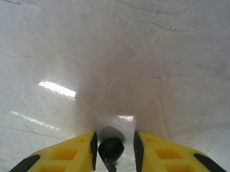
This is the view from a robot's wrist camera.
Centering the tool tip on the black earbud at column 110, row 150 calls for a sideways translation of 0.3 cm to the left.
